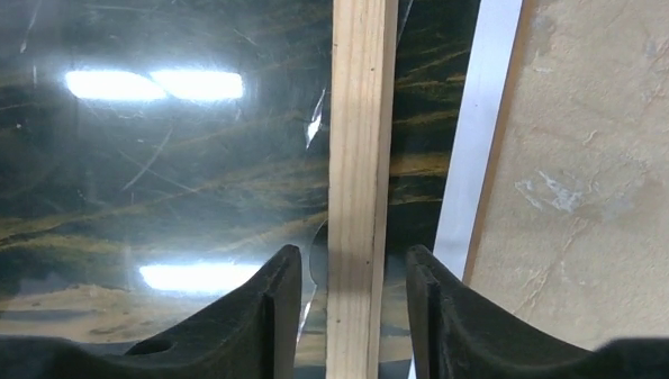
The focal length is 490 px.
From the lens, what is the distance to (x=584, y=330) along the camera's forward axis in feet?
0.615

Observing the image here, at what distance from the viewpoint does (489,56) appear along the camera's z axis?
0.161 meters

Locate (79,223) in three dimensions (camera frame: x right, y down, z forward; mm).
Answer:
(-93, 12, 182)

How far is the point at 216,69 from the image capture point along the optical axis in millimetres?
166

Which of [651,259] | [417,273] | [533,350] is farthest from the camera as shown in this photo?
[651,259]

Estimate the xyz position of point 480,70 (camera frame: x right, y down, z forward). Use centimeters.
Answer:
(4.9, -4.0, 16.2)

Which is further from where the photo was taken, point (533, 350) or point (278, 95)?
point (278, 95)

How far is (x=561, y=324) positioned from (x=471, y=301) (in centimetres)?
11.5

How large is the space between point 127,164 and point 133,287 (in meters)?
0.047

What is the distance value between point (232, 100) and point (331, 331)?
0.086 meters

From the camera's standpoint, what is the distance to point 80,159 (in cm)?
17.6

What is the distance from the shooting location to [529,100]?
167mm

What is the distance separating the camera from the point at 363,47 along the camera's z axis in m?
0.145

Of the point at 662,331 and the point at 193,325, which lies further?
the point at 662,331

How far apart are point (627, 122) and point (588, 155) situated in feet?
0.057

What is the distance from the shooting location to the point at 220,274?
7.26 inches

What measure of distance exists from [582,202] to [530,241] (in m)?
0.024

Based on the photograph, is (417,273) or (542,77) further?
(542,77)

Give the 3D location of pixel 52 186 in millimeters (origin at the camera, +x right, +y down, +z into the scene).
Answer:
(-101, -1, 179)

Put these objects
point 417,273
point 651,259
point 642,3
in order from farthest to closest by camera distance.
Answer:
point 651,259, point 642,3, point 417,273

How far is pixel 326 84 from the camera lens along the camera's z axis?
16.5 centimetres

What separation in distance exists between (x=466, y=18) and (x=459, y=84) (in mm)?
21

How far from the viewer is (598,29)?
0.160m
